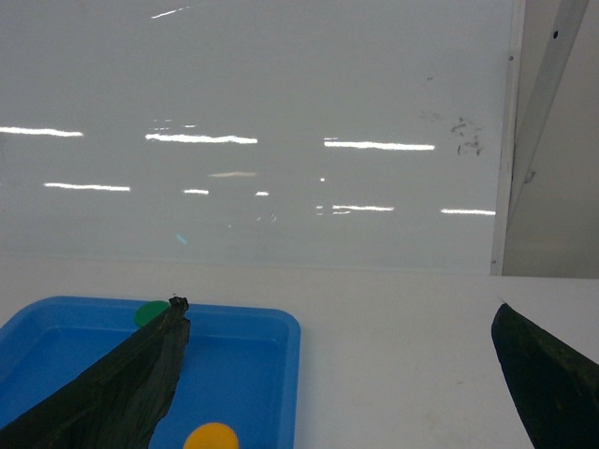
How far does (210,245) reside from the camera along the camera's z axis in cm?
59.8

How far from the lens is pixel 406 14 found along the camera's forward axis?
1.802 ft

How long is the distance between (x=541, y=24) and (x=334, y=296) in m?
0.502

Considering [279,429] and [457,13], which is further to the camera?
[457,13]

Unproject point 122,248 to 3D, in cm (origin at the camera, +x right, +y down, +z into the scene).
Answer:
(-29.7, 2.5, 60.1)

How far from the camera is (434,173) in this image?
598mm

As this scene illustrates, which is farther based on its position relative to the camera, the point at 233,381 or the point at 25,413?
the point at 233,381

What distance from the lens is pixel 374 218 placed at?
1.965 feet

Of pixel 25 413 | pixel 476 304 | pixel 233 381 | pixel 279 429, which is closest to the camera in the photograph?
pixel 25 413

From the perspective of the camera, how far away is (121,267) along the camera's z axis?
0.571 metres

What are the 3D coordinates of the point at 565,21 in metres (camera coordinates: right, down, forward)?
(0.341, -0.281, 0.502)

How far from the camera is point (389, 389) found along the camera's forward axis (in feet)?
1.324

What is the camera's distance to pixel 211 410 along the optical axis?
1.202 feet

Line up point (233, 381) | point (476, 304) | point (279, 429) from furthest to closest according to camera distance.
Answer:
point (476, 304), point (233, 381), point (279, 429)

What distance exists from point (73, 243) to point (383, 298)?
0.493m

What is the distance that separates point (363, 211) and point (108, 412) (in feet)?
1.788

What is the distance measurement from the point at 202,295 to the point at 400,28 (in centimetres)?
48.0

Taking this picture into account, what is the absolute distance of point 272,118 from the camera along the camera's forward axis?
1.881 ft

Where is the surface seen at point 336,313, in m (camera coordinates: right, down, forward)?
(0.037, 0.108, 0.500)

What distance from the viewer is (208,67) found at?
0.559 meters

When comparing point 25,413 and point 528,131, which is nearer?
point 25,413

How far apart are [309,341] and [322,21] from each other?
45.1 cm

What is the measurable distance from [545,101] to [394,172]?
233 mm
